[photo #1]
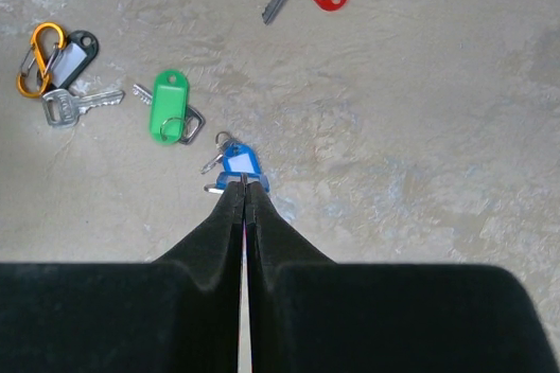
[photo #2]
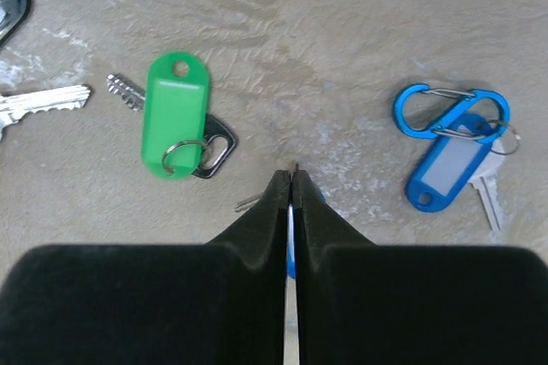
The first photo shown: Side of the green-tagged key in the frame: left.
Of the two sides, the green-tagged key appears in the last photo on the left.
